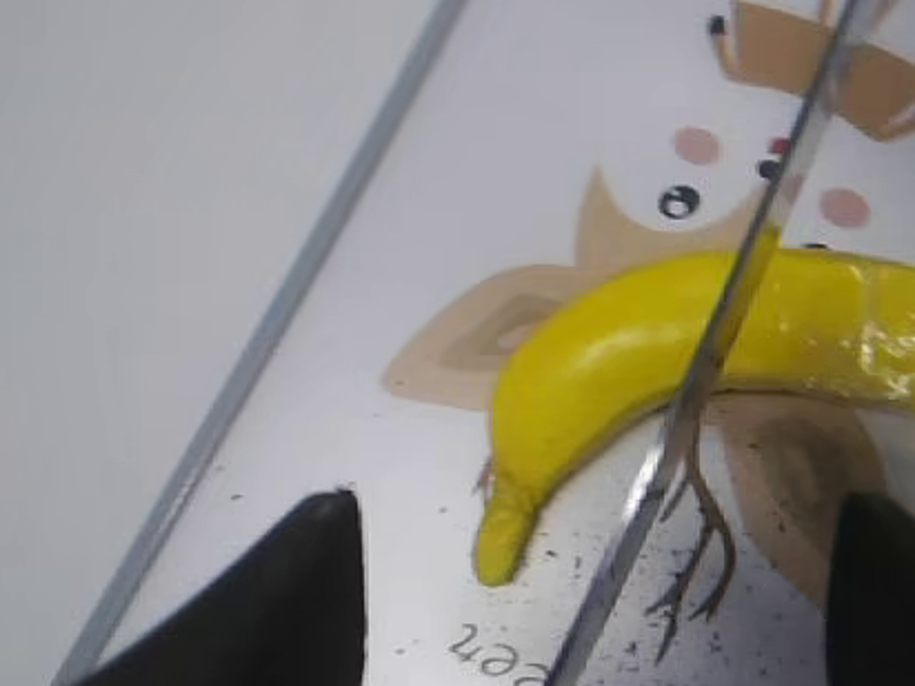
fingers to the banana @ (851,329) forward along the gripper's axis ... 13.0 cm
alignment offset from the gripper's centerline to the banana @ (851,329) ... right by 6.1 cm, then down by 2.5 cm
